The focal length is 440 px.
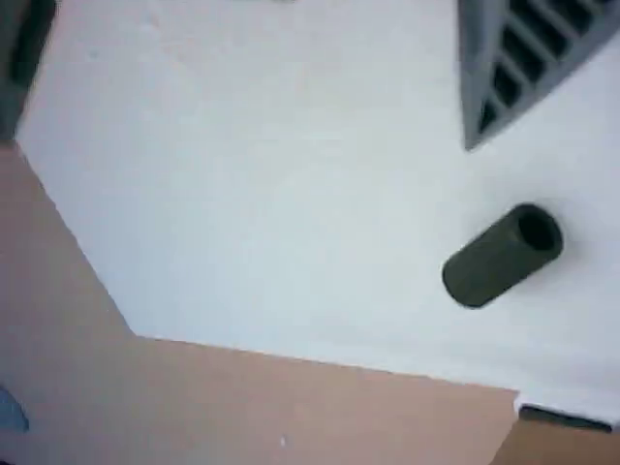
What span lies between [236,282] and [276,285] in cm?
2.4

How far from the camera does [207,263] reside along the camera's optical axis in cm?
24.7

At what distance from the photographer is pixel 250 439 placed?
255 millimetres

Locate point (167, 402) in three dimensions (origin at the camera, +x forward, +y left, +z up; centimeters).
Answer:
(25.0, 7.5, -9.9)

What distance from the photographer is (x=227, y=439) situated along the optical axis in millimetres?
254

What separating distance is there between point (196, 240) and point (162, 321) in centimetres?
5.1

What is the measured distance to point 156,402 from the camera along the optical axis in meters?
0.249

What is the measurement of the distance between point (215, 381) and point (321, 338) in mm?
71

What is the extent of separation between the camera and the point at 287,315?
238 millimetres

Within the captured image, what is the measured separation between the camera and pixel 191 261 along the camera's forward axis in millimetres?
249

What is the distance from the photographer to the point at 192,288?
25.0 centimetres

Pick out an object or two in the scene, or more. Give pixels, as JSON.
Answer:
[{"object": "loose black sleeve", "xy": [503, 255]}]

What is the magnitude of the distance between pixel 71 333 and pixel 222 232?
3.42 inches

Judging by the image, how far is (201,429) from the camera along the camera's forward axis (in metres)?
0.252

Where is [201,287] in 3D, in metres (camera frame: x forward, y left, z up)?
(0.249, 0.056, -0.034)
